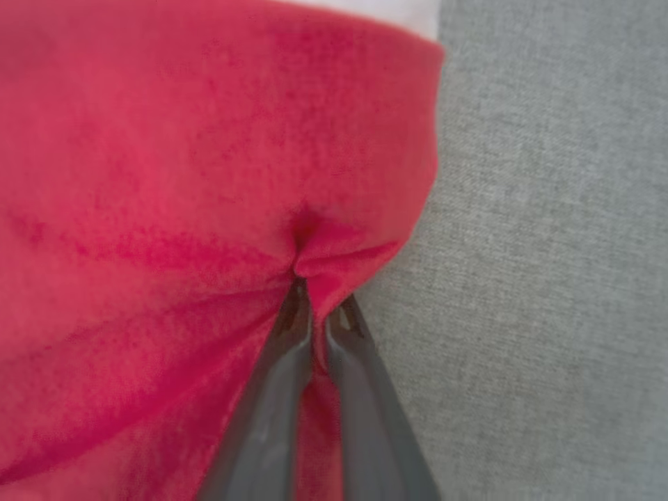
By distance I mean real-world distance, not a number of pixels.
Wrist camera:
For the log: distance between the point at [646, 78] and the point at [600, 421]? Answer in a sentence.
The Euclidean distance from the point at [646, 78] to the point at [600, 421] measures 99 mm.
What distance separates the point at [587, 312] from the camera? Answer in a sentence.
From the viewpoint of this photo, the point at [587, 312] is 93 mm away.
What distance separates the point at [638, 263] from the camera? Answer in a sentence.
The camera is separated from the point at [638, 263] by 93 mm.
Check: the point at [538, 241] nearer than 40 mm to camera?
No
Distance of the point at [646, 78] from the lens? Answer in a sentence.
The estimated depth of the point at [646, 78] from the camera is 96 mm.
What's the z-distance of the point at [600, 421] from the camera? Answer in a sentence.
The estimated depth of the point at [600, 421] from the camera is 92 mm.
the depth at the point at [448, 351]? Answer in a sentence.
The point at [448, 351] lies at roughly 96 mm from the camera.
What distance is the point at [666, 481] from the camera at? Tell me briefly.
The depth of the point at [666, 481] is 91 mm.
